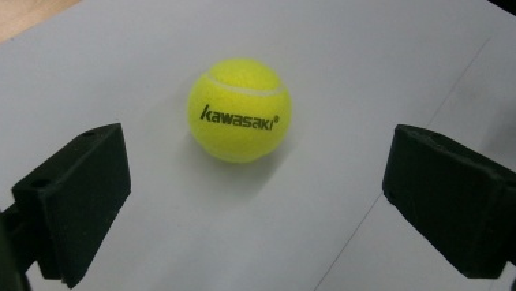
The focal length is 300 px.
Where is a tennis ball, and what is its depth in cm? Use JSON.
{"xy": [240, 105], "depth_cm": 16.4}
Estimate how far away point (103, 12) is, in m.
0.26
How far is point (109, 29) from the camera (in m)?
0.26
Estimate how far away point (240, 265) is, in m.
0.19
